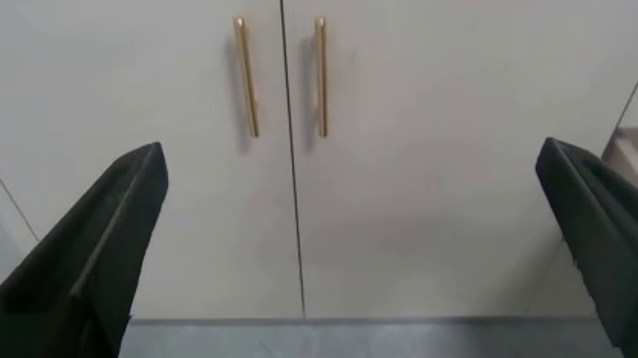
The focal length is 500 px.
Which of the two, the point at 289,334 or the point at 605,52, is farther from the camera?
the point at 289,334

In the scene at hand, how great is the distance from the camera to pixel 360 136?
63.0cm

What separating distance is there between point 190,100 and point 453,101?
12.27 inches

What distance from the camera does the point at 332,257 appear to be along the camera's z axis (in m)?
0.81

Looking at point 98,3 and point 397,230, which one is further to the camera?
point 397,230

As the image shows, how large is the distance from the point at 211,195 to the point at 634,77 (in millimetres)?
552

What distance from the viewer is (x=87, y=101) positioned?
581 millimetres

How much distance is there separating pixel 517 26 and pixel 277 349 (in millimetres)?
743

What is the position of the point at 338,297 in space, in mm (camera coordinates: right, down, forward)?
(35, 212, 892)

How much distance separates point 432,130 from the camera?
0.62 metres

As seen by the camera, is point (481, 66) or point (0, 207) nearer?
point (481, 66)

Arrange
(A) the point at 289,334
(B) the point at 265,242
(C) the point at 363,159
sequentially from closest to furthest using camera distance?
(C) the point at 363,159 → (B) the point at 265,242 → (A) the point at 289,334

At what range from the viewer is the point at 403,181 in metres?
0.69

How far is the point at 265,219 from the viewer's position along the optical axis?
73.7cm

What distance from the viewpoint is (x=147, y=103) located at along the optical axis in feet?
1.92

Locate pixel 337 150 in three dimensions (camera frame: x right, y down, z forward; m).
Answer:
(0.024, -0.037, 0.646)

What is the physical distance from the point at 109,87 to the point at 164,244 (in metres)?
0.29

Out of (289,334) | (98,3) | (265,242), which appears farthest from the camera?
(289,334)

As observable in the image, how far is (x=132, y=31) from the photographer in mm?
519

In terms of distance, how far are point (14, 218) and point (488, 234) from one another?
713mm

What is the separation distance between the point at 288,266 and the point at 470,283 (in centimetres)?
32.4

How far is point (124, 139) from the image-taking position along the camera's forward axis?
0.62 meters

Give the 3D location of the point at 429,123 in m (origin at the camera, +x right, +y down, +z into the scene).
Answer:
(0.136, -0.069, 0.617)
